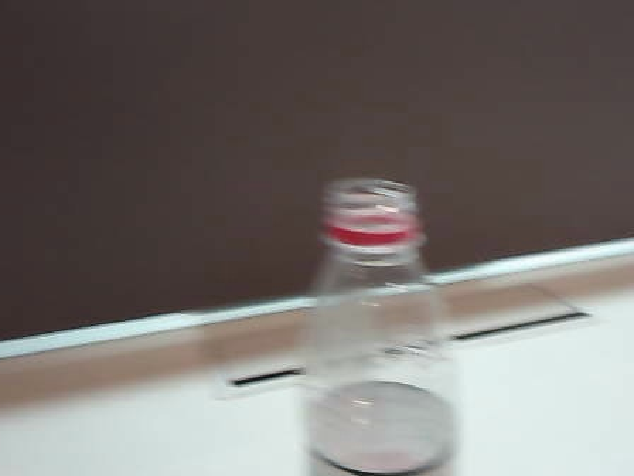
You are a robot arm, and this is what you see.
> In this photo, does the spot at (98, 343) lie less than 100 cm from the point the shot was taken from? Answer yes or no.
Yes
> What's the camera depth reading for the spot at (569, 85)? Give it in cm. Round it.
71
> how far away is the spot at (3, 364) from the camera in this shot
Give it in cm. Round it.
61
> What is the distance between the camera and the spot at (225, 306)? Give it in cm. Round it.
66
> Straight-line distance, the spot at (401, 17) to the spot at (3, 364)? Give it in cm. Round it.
49
